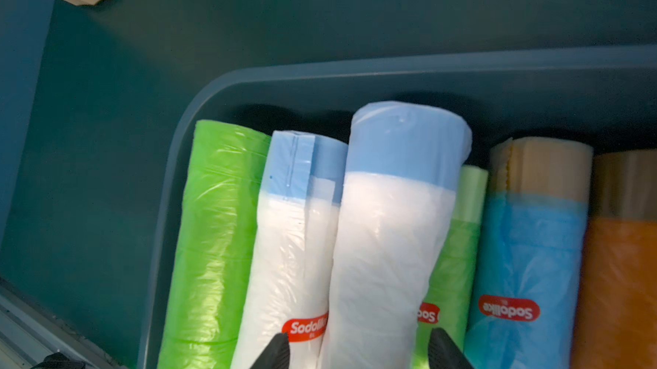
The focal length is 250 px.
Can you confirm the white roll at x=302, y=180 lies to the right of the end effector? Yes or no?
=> No
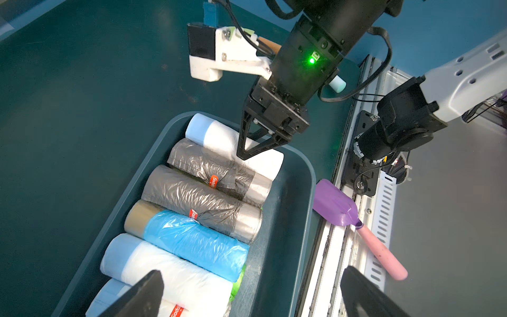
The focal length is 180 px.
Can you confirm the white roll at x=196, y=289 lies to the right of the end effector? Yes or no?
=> No
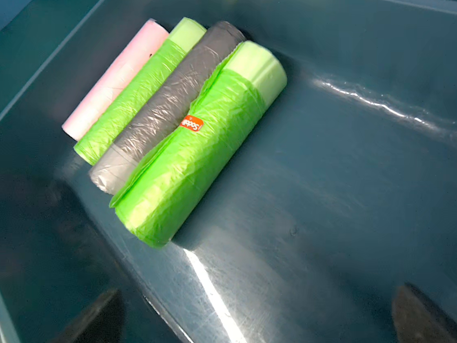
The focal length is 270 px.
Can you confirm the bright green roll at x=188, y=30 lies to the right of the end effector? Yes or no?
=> No
